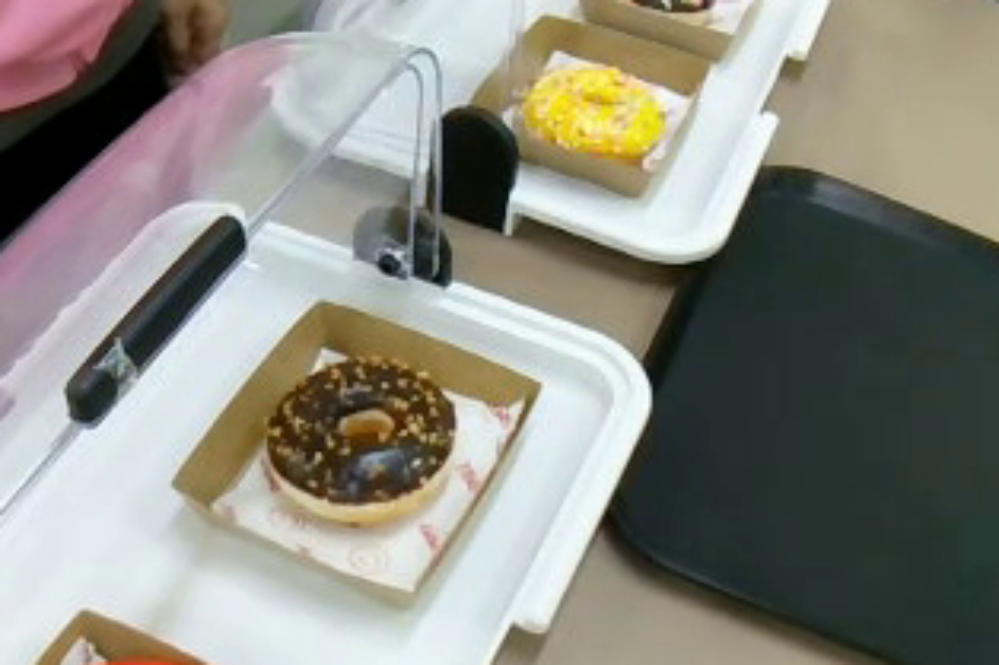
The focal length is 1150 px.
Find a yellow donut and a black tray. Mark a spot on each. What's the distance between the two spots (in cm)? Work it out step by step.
Yellow donut: at (590, 109), depth ≈ 71.9 cm
Black tray: at (860, 462), depth ≈ 58.0 cm
Difference across the image ≈ 25.5 cm
Depth difference = 71.9 - 58.0 = 13.9 cm
Straight-line distance = sqrt(difference across the image^2 + depth difference^2) = sqrt(25.5^2 + 13.9^2) = 29.0 cm
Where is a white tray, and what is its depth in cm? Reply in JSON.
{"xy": [103, 539], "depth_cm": 54.7}
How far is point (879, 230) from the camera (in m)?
0.700
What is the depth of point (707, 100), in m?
0.777
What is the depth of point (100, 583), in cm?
53.1
